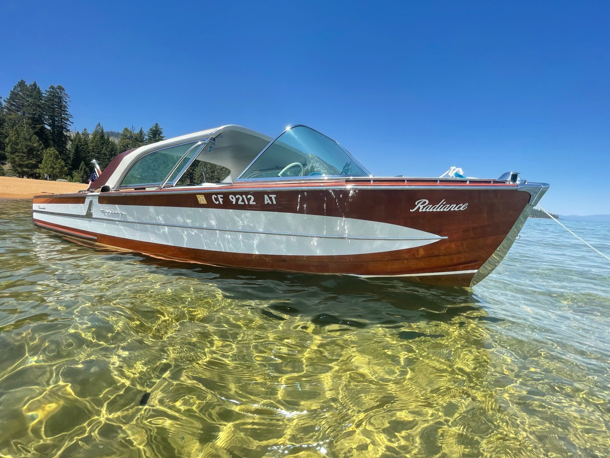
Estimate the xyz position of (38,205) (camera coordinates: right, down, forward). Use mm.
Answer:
(-7218, -644, 7888)

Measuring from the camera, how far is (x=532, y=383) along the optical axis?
219 cm

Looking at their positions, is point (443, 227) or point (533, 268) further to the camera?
point (533, 268)

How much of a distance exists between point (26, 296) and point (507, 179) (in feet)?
17.7

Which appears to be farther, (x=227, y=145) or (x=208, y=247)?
(x=227, y=145)

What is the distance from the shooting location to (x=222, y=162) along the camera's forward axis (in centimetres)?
614

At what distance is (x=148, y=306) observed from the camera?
3.06 metres

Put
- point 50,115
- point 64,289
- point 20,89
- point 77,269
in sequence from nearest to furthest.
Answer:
point 64,289 → point 77,269 → point 50,115 → point 20,89

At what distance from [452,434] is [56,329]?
2999mm

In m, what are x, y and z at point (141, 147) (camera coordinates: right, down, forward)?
(-3.53, -1.76, 6.28)

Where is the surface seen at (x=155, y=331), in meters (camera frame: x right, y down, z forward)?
(-1.33, 0.91, 2.59)

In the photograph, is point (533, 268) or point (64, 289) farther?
point (533, 268)

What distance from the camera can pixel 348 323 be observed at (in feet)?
9.73

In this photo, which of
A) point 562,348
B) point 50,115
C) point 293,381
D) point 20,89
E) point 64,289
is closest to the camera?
point 293,381

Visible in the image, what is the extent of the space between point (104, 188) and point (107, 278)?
274 centimetres

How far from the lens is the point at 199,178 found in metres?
5.81

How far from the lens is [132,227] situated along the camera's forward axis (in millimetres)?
5419

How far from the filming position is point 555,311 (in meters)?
3.90

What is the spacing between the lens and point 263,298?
139 inches

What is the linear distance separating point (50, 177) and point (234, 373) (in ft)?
214

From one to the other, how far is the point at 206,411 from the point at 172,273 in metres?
3.15

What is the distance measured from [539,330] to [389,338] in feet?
6.07

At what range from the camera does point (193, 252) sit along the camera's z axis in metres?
4.76
